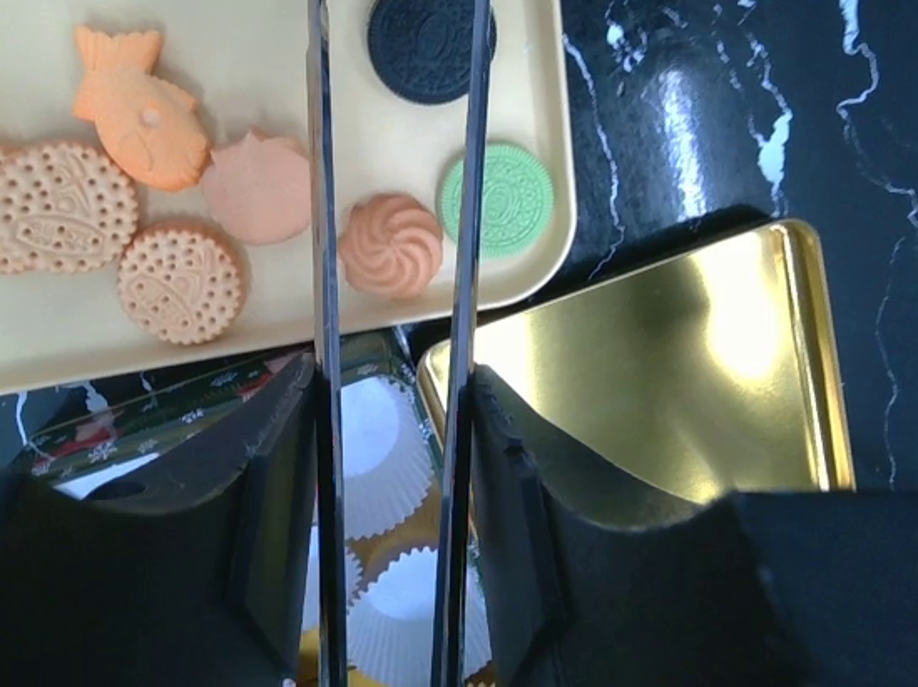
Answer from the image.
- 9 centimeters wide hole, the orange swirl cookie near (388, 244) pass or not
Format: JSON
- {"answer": true}
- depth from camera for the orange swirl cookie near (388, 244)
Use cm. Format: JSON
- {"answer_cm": 24.6}
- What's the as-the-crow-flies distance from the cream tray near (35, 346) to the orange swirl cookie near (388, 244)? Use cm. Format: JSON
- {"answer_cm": 14.9}
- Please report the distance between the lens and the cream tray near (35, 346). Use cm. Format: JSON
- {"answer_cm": 26.0}
